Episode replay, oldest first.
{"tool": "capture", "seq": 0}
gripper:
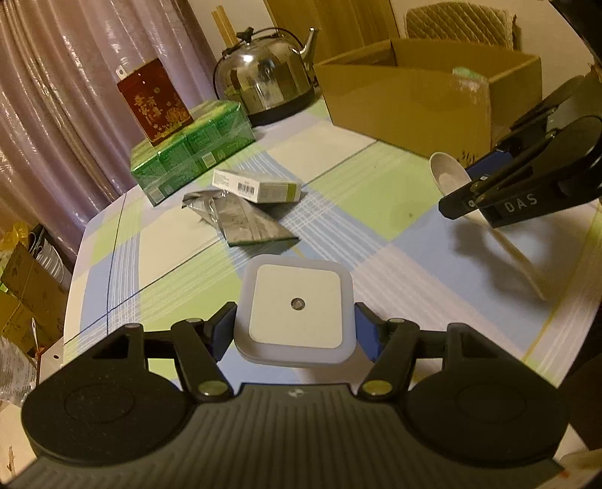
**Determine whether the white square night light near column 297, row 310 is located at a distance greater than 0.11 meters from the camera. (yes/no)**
yes

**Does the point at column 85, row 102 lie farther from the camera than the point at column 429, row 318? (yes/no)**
yes

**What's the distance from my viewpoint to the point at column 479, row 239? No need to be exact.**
The point at column 479, row 239 sits about 0.23 meters away.

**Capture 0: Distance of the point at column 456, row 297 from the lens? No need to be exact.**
Approximately 0.20 meters.

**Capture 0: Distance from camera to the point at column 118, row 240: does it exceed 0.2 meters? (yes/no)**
yes

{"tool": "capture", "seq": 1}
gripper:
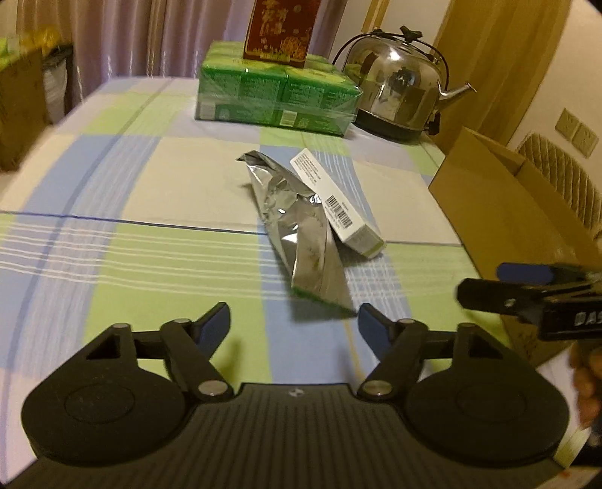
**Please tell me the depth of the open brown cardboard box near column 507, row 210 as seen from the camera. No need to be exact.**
About 0.27 meters.

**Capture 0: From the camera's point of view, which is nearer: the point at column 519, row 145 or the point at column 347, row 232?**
Pretty sure it's the point at column 519, row 145.

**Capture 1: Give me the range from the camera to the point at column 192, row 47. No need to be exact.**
Approximately 1.05 meters.

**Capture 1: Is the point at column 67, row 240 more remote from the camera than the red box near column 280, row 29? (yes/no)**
no

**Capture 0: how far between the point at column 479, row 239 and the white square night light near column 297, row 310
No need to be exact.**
My estimate is 0.20 meters.

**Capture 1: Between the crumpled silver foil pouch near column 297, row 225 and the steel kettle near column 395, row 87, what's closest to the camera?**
Closer: the crumpled silver foil pouch

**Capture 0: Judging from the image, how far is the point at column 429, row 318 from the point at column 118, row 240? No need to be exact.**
About 0.55 meters apart.

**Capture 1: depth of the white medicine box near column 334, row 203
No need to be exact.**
0.25 meters from the camera.

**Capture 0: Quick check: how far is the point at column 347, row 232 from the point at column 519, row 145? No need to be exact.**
Looks like 0.20 meters.

